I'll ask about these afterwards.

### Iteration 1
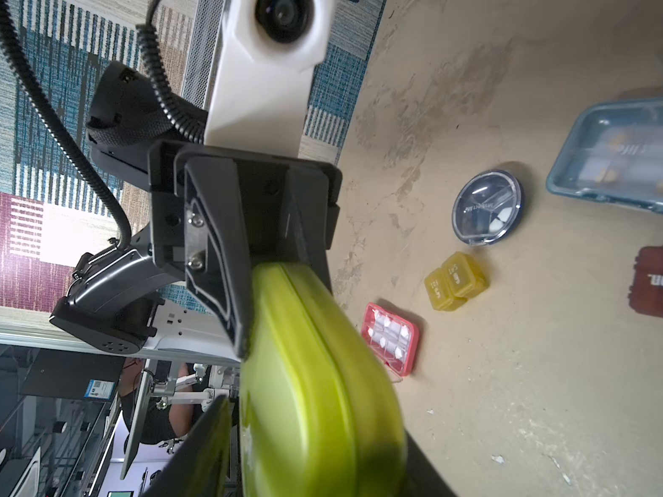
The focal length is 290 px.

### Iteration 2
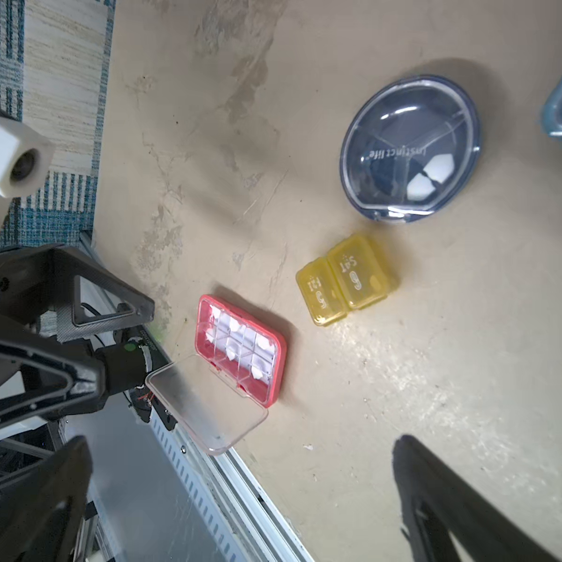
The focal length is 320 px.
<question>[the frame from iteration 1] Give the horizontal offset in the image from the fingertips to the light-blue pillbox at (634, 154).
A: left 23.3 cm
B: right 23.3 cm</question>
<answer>B</answer>
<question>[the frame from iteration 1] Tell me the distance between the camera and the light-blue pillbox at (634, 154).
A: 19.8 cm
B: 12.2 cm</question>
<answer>A</answer>
